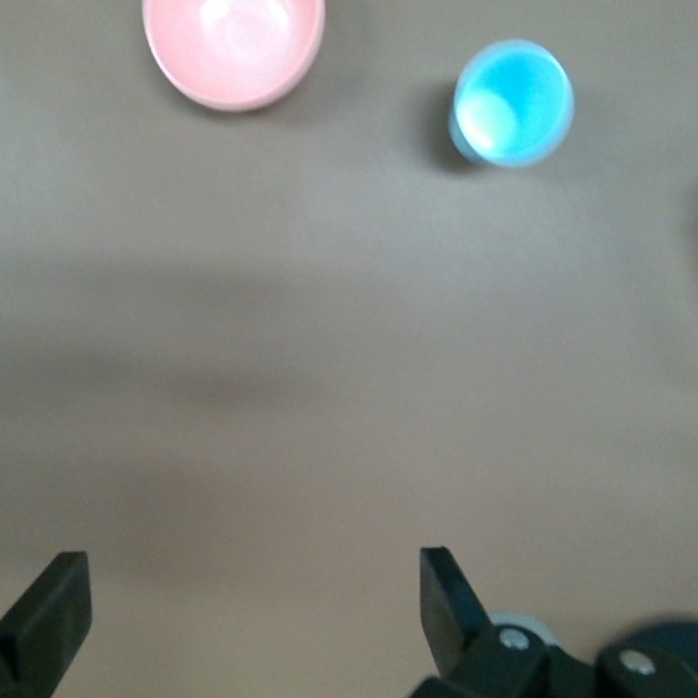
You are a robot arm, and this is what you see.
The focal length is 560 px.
**Determine the left-right offset of the paler grey-blue cup at (515, 101) from the fingertips. [inches] Round it.**
8 inches right

**How far is it, along the gripper's heading, from the fingertips to the paler grey-blue cup at (515, 101) in inches? Round it.**
about 12 inches

